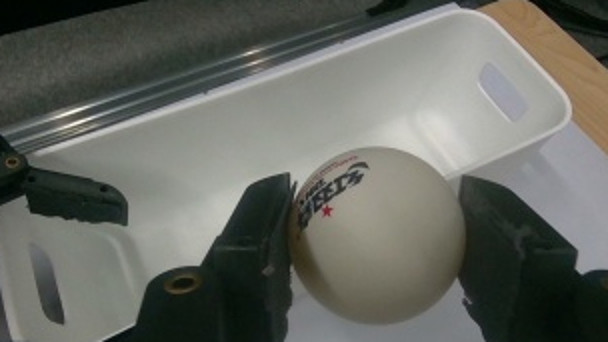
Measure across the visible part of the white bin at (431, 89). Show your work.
Physical span ≈ 27.8 cm
Edges: (0, 277), (523, 51)
Span in pixels = √((523 − 0)² + (277 − 51)²) = 570 px
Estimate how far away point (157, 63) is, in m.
1.236
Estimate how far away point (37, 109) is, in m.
1.146
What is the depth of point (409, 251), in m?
0.082
